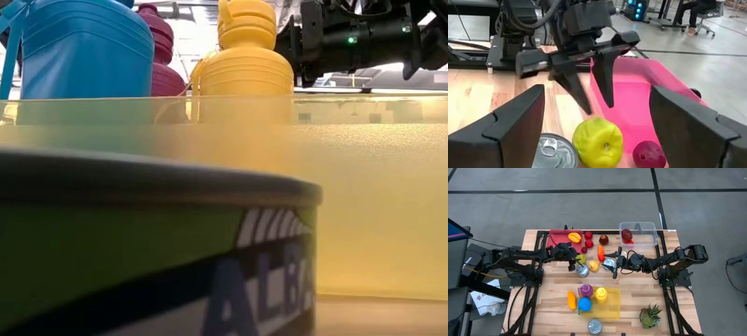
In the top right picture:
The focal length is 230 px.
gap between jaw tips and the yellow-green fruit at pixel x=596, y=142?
223 millimetres
